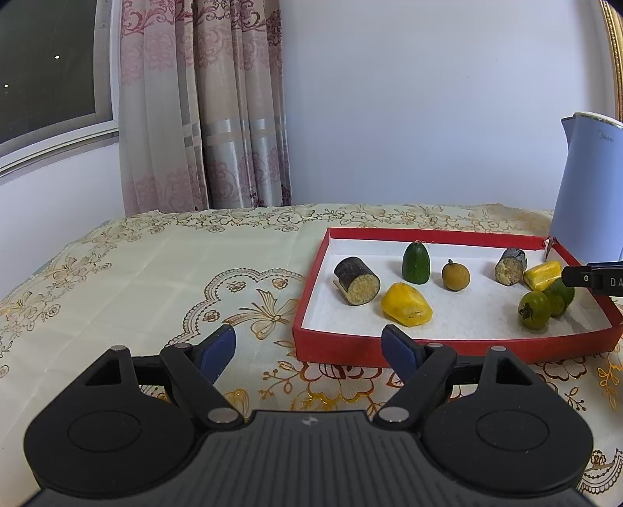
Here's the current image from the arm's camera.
The green fruit seen at (416, 261) — real length, in centimeters?
=> 4 centimeters.
Figure out whether the green fruit seen at (416, 261) or the tray seen at (472, 319) is nearer the camera.
=> The tray.
